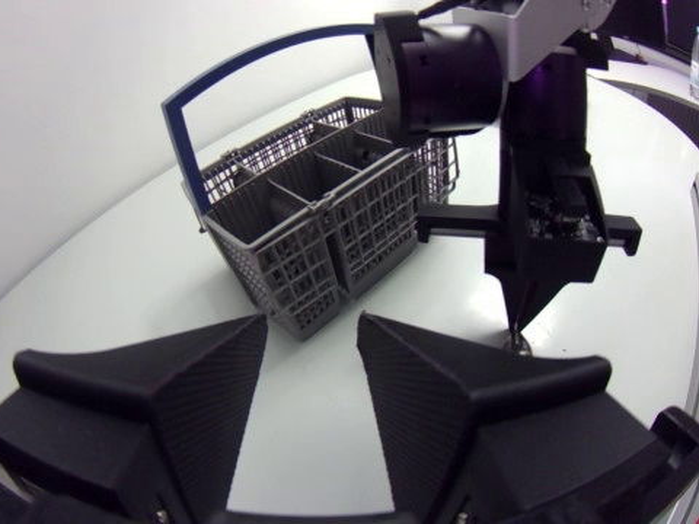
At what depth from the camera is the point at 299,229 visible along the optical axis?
21.4 cm

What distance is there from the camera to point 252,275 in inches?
9.13

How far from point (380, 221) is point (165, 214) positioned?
1.269 ft

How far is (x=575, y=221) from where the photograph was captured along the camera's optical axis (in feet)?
0.412

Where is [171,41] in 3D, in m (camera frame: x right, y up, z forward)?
(-0.351, 0.446, 0.485)

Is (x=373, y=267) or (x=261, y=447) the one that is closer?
(x=261, y=447)

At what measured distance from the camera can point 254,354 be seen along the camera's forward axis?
96 mm

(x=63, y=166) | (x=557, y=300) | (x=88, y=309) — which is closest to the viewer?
(x=557, y=300)

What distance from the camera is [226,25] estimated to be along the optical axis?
0.549 metres

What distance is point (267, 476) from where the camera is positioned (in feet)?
0.649

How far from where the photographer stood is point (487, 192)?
376mm

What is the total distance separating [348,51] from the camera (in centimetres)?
82.0

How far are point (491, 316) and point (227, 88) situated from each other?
0.693 meters

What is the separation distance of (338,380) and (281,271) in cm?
9.9

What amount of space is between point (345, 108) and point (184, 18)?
468 mm

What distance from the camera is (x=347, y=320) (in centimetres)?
28.8

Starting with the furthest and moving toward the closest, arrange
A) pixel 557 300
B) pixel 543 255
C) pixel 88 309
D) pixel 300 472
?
pixel 88 309
pixel 557 300
pixel 300 472
pixel 543 255

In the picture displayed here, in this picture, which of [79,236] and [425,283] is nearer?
[425,283]

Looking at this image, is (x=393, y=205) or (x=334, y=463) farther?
(x=393, y=205)

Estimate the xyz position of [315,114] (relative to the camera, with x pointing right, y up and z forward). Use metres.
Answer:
(-0.036, 0.164, 0.340)

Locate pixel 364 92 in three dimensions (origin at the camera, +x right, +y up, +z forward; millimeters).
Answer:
(44, 395, 701)

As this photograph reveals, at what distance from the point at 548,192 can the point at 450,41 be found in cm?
8.9

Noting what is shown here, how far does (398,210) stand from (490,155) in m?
0.256
